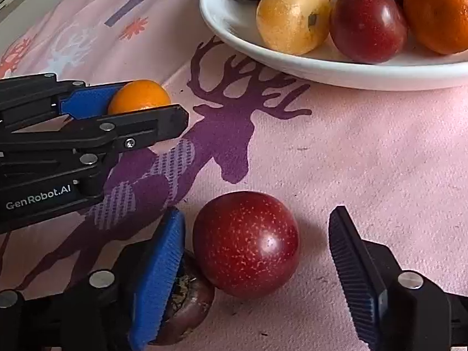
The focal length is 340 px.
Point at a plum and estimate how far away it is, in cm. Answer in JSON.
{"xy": [246, 244], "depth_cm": 10.3}
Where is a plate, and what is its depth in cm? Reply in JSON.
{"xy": [384, 70], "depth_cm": 12.5}
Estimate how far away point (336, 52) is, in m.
0.18
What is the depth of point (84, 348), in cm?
5.1
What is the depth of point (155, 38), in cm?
27.1
